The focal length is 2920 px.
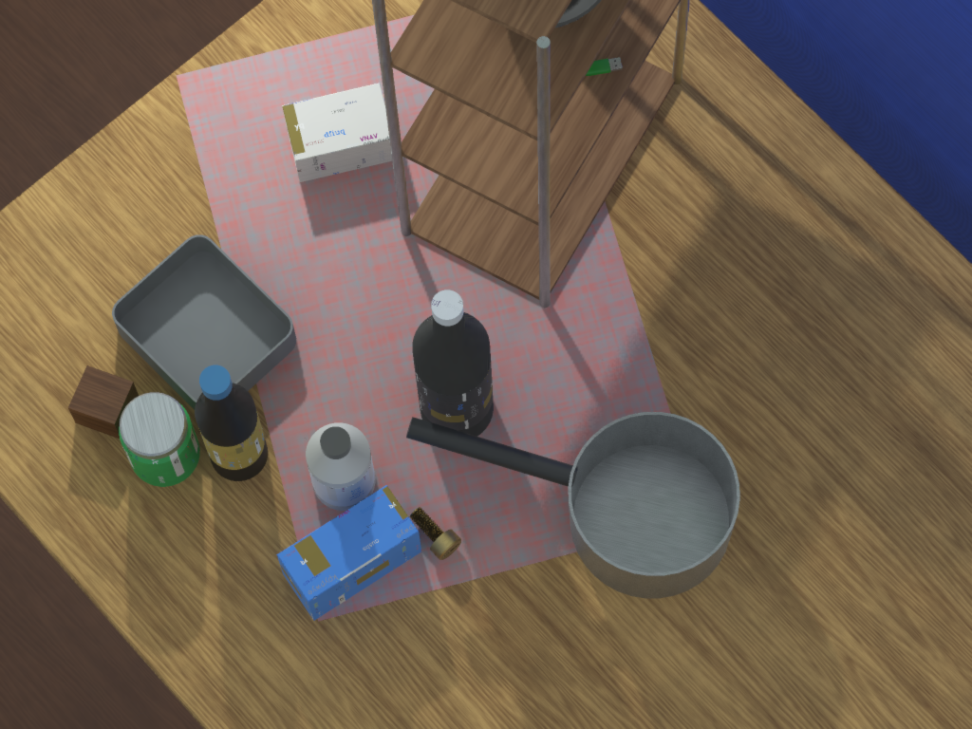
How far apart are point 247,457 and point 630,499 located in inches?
15.47

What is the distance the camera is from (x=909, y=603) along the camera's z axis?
2.946m

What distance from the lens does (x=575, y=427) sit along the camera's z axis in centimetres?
301.5

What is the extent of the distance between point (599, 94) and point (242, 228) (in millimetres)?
435

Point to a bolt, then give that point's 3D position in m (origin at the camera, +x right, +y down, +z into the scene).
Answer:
[437,534], at (-0.049, 0.172, 2.958)

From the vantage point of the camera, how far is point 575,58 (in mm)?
2695

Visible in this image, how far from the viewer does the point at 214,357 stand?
3.045m

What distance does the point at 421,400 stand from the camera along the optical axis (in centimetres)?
294.1

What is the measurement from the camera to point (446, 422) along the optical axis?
9.690ft

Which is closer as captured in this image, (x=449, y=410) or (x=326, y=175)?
(x=449, y=410)

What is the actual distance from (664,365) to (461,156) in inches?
13.00

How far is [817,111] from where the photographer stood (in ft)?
10.987

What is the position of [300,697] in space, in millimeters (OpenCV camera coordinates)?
(-186, 333, 2926)

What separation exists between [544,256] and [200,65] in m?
0.489

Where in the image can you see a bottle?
[340, 465]

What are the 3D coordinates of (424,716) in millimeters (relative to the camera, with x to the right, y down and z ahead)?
(-61, 351, 2917)

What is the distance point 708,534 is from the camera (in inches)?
116.89
